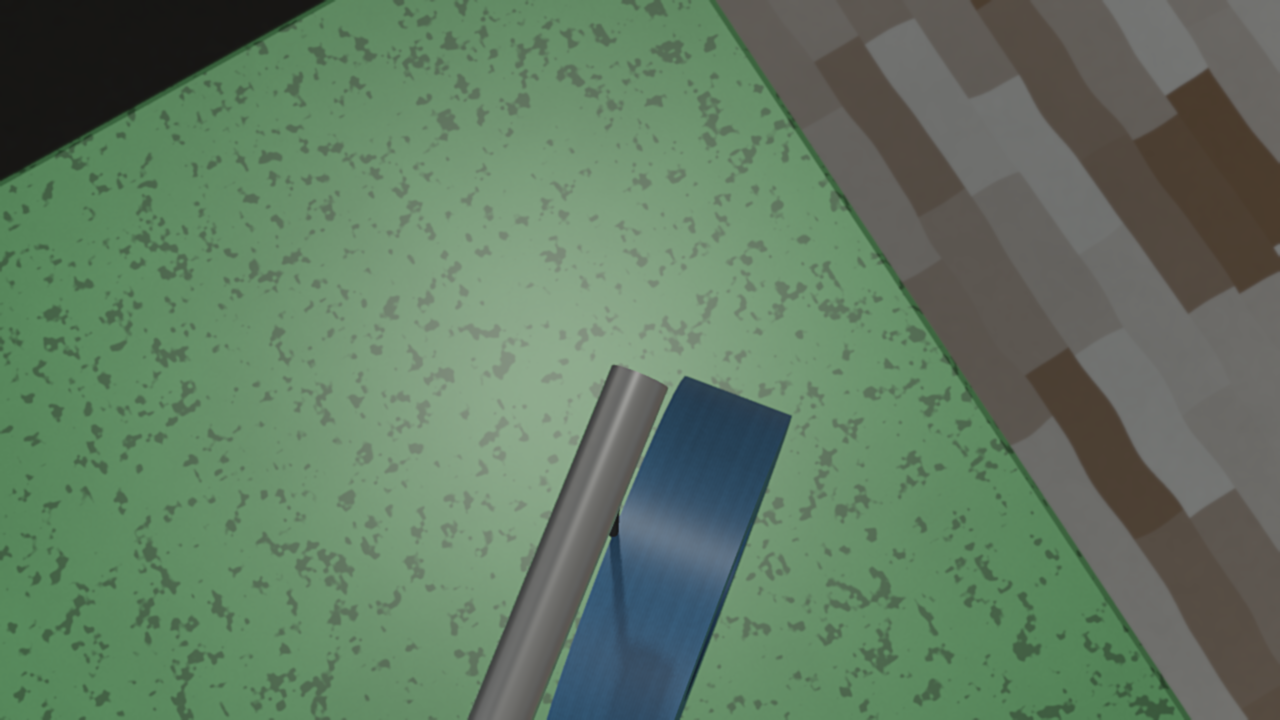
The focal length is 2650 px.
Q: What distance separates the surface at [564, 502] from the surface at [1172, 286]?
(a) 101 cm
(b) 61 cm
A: a
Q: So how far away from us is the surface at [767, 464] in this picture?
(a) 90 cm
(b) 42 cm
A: b
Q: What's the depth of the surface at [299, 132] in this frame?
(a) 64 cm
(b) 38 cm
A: a
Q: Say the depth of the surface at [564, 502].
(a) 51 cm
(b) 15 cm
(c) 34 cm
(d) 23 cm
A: c
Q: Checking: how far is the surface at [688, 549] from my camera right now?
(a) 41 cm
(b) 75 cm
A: a
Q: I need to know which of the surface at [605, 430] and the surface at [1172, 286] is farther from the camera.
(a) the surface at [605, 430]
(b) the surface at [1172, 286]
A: b
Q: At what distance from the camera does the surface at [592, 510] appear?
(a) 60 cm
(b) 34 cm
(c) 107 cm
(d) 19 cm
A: b
